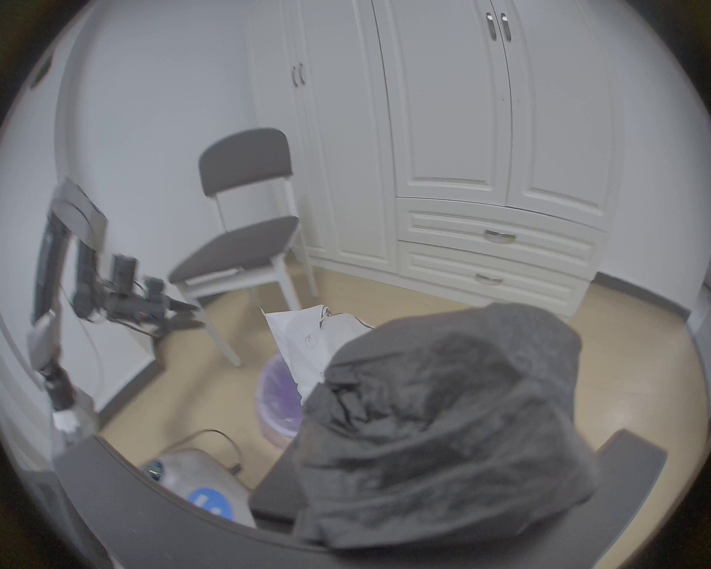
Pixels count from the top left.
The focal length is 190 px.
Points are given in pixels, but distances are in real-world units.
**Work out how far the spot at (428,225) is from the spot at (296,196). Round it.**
73 centimetres

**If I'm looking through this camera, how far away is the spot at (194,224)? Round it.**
89 centimetres

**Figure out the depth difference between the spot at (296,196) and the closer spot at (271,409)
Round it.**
68 centimetres

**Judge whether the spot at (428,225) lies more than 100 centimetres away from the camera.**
No

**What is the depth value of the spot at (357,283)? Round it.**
105 centimetres

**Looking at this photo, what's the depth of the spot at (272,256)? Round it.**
44 centimetres

